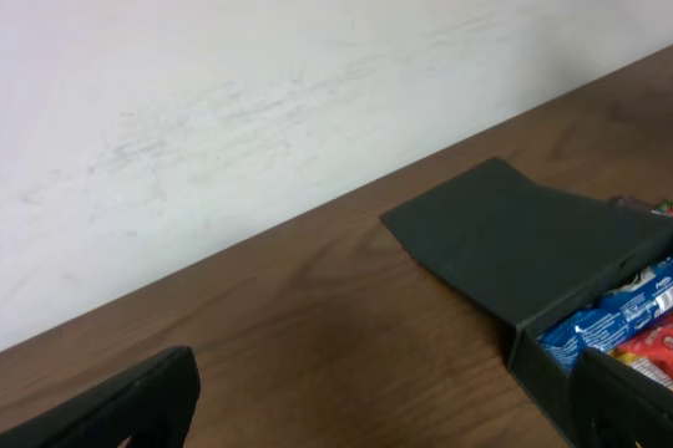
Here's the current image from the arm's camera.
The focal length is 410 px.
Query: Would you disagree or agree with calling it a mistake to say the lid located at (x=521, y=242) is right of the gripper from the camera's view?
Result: disagree
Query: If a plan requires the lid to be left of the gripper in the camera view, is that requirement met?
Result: no
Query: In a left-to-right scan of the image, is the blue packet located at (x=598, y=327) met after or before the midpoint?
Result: after
